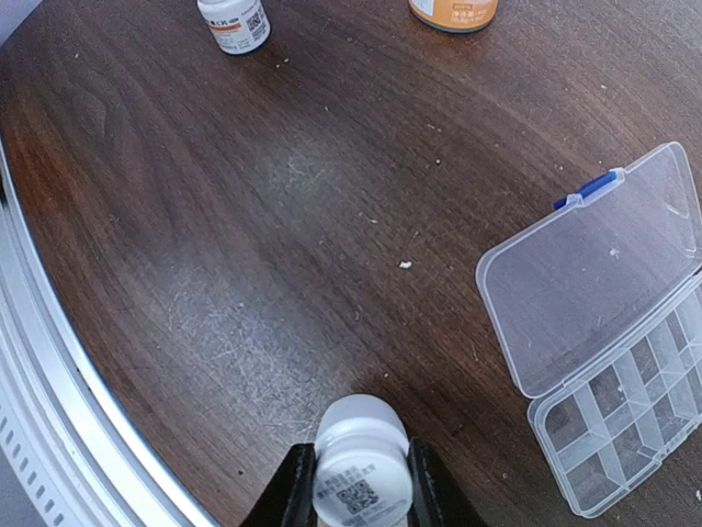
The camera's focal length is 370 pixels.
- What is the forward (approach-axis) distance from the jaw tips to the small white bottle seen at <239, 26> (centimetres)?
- Around 14.5 cm to go.
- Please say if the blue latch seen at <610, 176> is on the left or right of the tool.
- Right!
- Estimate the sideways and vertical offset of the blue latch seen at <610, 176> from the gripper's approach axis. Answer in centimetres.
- To line the gripper up with the blue latch seen at <610, 176> in its own frame, it should move 10.0 cm to the right and 6.9 cm up.
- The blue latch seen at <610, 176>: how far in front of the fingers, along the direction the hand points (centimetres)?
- That'd be 6.4 cm.
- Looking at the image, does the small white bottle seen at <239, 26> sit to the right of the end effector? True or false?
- False
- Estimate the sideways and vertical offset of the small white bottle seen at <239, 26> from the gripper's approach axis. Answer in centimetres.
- Go 6.6 cm to the left and 13.6 cm up.
